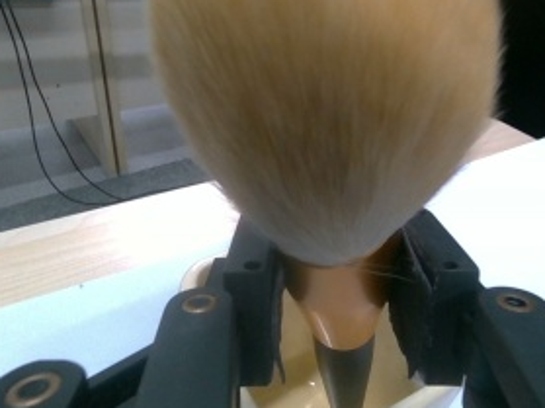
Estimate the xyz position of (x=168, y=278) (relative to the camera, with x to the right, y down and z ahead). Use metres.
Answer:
(-0.069, 0.050, 0.287)

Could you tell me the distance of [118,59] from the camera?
1.280m

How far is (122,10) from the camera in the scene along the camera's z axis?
1214 millimetres

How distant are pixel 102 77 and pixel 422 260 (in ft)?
4.451

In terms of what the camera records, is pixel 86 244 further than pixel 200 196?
No

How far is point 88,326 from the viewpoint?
25.2 centimetres

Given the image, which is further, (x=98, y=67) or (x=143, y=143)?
(x=143, y=143)

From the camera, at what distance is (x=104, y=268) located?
0.309 metres

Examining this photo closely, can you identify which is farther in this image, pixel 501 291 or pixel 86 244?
pixel 86 244

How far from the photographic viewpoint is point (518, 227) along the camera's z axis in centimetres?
37.4

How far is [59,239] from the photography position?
334 mm

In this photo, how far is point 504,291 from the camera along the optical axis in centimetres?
7.2

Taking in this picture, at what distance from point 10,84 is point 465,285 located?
1.326 meters

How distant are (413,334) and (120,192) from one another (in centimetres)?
145.4

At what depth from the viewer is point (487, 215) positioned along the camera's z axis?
384 mm

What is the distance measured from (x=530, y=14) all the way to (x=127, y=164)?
1.293 metres

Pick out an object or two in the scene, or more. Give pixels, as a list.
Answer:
- powder brush (323,122)

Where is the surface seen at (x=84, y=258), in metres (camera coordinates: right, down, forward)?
(-0.137, 0.040, 0.318)
